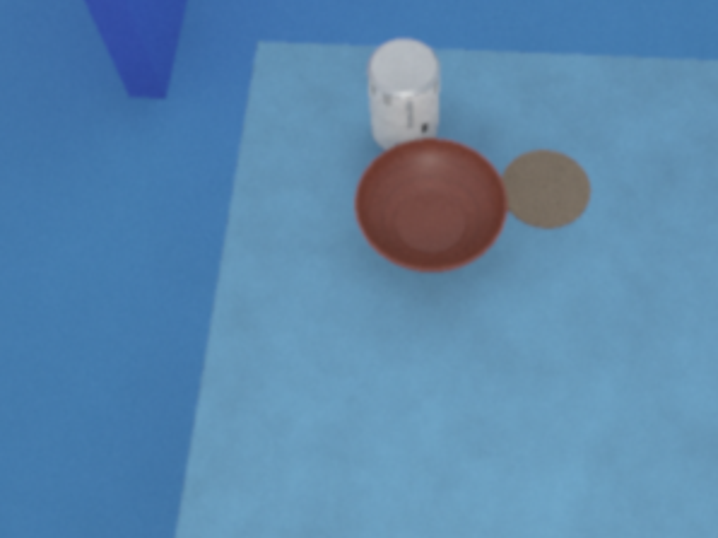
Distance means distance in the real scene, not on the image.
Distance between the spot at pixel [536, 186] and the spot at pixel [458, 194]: 8 centimetres
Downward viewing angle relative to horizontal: 63 degrees
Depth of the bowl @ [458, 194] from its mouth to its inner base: 4 centimetres
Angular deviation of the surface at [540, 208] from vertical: 90 degrees
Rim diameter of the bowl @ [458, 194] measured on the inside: 15 centimetres
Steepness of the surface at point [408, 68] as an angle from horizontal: 0 degrees
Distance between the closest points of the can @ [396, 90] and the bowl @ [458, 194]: 1 centimetre
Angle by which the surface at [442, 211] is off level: 0 degrees
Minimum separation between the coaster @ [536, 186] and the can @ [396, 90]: 9 centimetres
